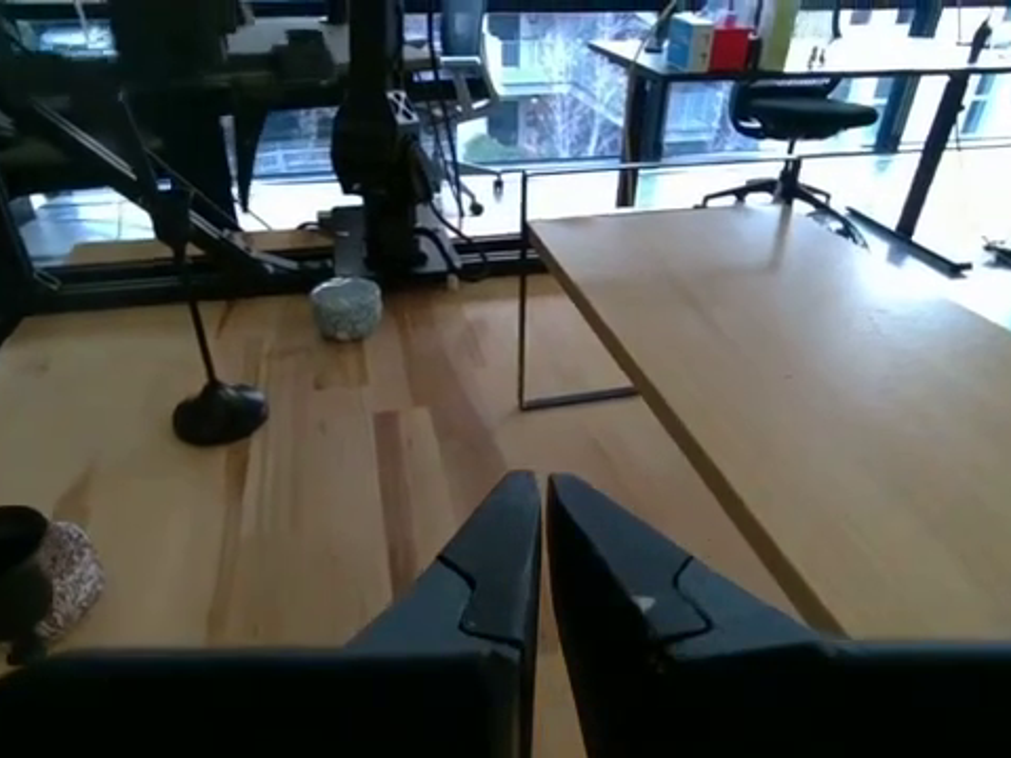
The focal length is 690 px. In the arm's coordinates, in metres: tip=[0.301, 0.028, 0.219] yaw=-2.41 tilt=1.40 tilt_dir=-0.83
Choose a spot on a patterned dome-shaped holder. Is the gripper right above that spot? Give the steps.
Patterned dome-shaped holder: pixel (68, 559)
Going straight down, the gripper lands: below the image
Error right in the image: about -0.238 m
Error up in the image: about 0.173 m
Image right, in the arm's axes = (cos(yaw), sin(yaw)) = (cos(-2.41), sin(-2.41)) = (-0.744, -0.668)
Image up, in the arm's axes = (-sin(yaw), cos(yaw)) = (0.668, -0.744)
Move = error right * image right + error up * image up = -0.238 * (-0.744, -0.668) + 0.173 * (0.668, -0.744) = (0.293, 0.030) m
Goal = tip + move = (0.301, 0.028) + (0.293, 0.030) = (0.594, 0.058) m
Distance to move = sqrt(0.293^2 + 0.030^2) = 0.295 m
Lined up (within 0.02 m)? 0.295 >= 0.02, so no
